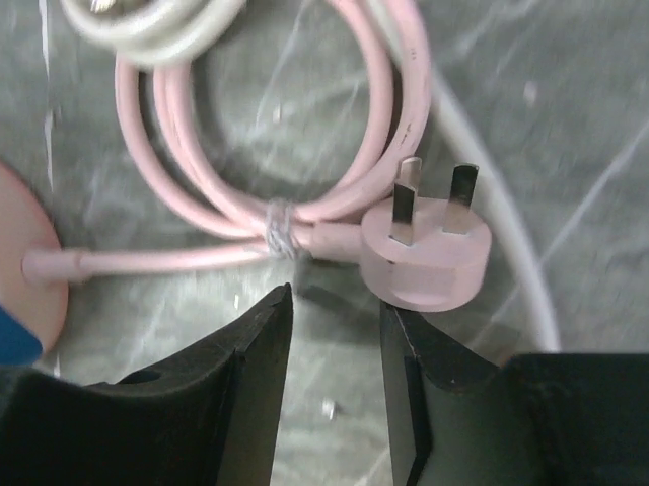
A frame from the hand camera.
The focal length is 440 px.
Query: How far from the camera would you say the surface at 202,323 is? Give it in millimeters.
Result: 172 millimeters
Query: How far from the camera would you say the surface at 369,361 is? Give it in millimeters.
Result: 162 millimeters
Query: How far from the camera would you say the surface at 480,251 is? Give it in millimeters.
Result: 118 millimeters
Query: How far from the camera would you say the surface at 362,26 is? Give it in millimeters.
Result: 129 millimeters
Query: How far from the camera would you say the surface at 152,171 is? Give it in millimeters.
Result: 154 millimeters
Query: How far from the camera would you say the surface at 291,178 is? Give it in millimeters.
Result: 150 millimeters
